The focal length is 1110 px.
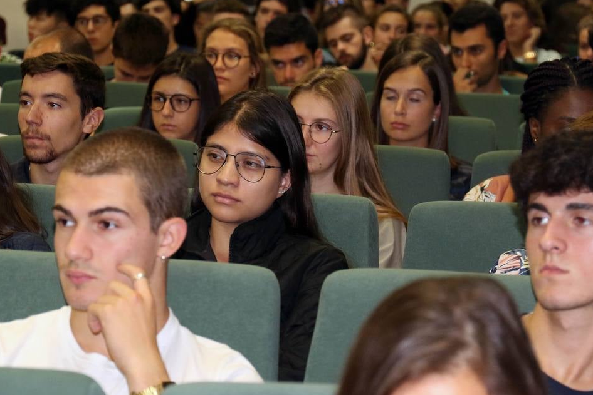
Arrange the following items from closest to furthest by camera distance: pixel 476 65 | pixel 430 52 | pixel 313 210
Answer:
pixel 313 210
pixel 430 52
pixel 476 65

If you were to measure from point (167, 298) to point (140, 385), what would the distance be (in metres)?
0.46

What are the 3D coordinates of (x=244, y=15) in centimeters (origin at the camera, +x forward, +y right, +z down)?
(740, -34, -121)

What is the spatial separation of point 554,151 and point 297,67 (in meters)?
3.89

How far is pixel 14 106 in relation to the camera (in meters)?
4.52

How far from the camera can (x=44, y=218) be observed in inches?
118

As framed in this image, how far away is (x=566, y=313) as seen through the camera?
185cm

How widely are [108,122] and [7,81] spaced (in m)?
2.45

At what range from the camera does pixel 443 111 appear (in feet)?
14.0

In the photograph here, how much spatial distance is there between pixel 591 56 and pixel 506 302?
4579 millimetres

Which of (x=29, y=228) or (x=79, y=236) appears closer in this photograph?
(x=79, y=236)

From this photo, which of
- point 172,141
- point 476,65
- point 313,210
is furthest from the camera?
point 476,65

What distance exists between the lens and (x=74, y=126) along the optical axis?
12.1 ft

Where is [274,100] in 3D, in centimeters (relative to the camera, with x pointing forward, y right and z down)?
(282, -5, -25)

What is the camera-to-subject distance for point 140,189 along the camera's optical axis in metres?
1.88

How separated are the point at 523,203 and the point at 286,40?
381 centimetres

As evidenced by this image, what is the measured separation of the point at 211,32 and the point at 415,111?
148 centimetres

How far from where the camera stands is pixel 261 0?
7981mm

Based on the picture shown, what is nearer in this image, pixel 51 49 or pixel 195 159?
pixel 195 159

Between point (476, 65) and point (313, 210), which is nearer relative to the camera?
point (313, 210)

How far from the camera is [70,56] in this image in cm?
375

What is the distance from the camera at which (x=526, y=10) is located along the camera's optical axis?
8066mm

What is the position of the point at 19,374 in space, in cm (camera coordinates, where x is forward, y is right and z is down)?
(156, -39, 25)
